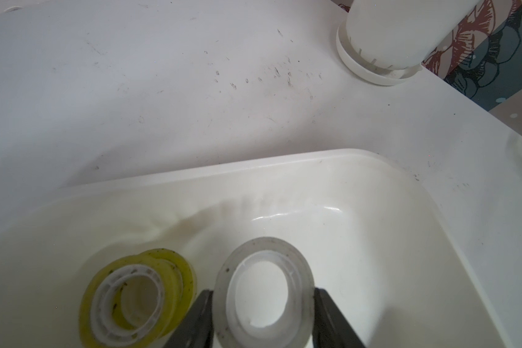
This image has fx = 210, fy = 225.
Figure out whether the yellow tape roll at [121, 342] lies left or right of the hand.
Left.
Which direction along the image's vertical axis must the gripper shift to point at the yellow tape roll at [121, 342]?
Down.
Could you estimate how far the yellow tape roll at [121, 342] is from the camera? No need to be exact.
103 millimetres.
